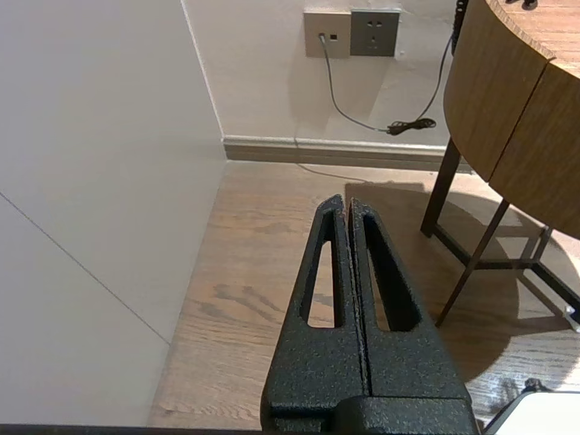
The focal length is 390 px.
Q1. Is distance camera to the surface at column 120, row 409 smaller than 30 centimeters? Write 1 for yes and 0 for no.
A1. 0

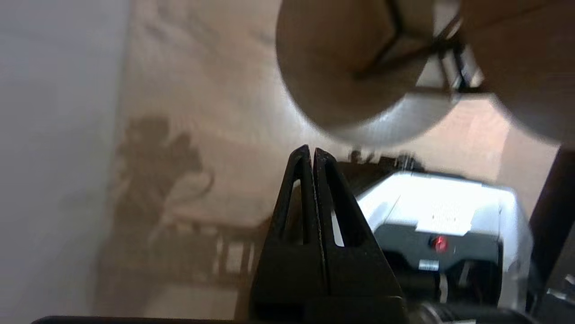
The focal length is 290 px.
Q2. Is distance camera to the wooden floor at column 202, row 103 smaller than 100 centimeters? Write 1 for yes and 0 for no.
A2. 1

